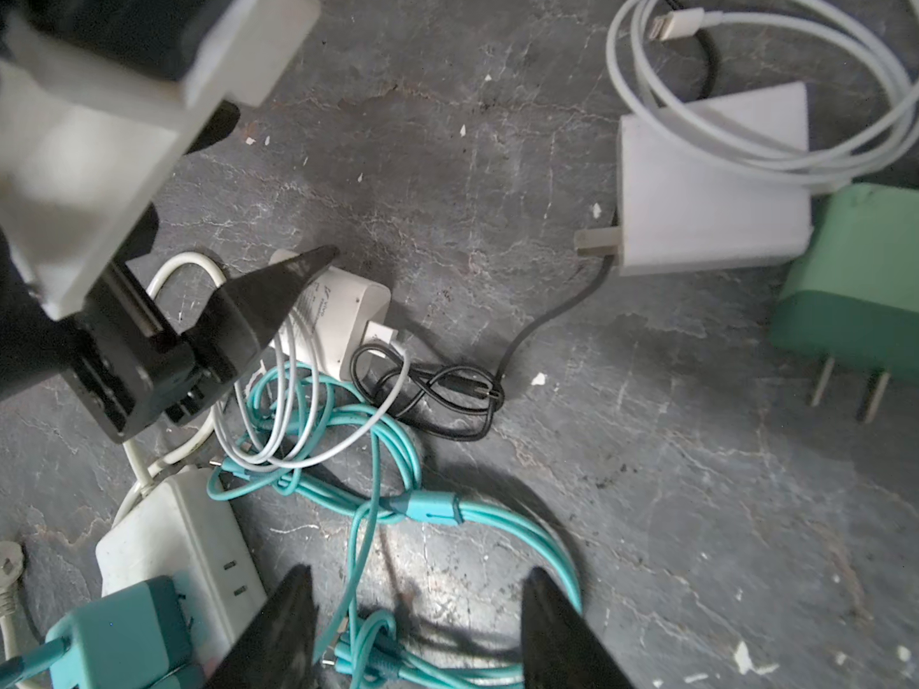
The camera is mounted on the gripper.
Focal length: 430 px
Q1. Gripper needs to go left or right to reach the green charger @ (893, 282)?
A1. Right.

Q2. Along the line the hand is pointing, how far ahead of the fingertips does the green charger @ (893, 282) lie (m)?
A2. ~0.049 meters.

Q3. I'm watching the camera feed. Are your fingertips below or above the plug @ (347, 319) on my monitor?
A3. Below.

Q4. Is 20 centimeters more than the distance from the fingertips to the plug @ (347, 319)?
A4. Yes.

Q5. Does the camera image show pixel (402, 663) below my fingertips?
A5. Yes.

